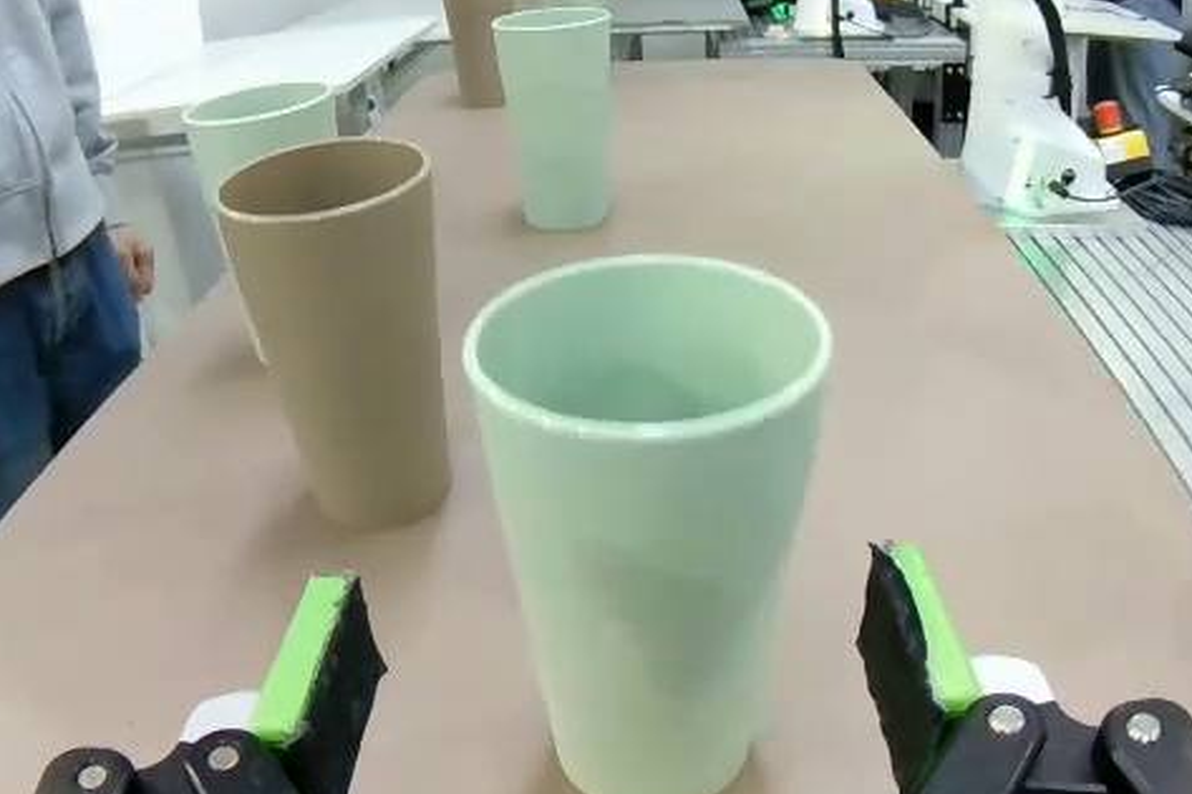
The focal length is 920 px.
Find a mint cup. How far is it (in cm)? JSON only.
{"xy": [648, 386], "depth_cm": 25.8}
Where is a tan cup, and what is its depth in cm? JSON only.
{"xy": [328, 223], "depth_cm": 31.7}
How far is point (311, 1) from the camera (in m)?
3.06
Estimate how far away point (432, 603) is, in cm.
35.9
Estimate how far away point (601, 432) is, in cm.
17.9
